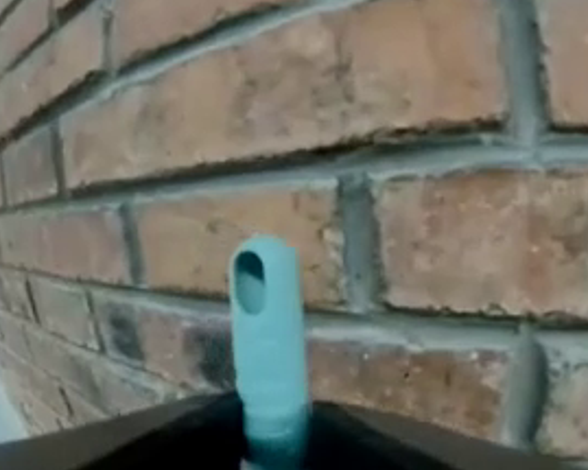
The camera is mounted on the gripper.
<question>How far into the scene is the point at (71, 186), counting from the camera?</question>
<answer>18.0 centimetres</answer>
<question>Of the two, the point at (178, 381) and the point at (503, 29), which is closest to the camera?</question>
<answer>the point at (503, 29)</answer>
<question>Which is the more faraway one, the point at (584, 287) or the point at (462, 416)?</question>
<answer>the point at (462, 416)</answer>
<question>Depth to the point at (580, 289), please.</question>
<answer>8.1 centimetres</answer>
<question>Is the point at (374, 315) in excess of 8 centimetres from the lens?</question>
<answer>yes</answer>
